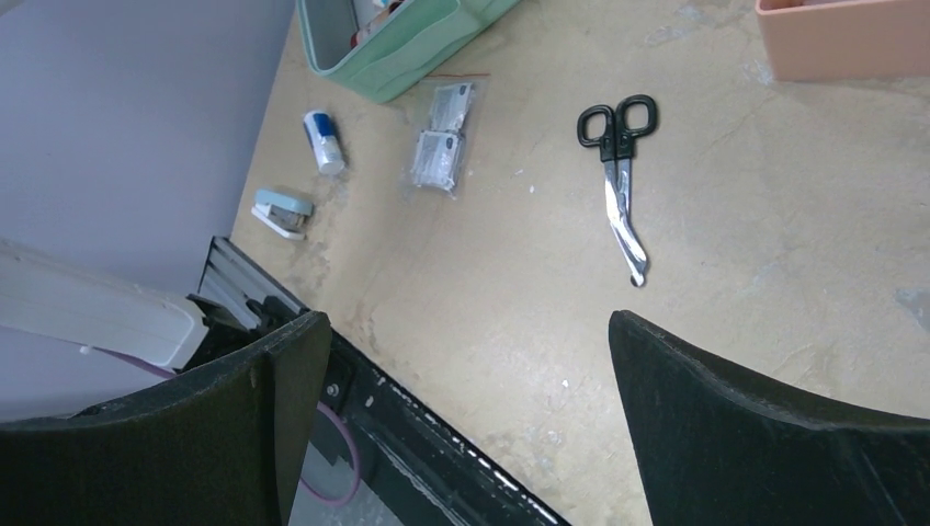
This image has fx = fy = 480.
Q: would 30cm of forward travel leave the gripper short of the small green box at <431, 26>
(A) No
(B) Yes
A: (B)
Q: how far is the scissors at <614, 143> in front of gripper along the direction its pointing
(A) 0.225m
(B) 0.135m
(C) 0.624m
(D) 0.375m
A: (A)
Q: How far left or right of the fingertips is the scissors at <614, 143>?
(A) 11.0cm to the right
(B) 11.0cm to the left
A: (A)
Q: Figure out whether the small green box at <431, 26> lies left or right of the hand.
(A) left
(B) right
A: (A)
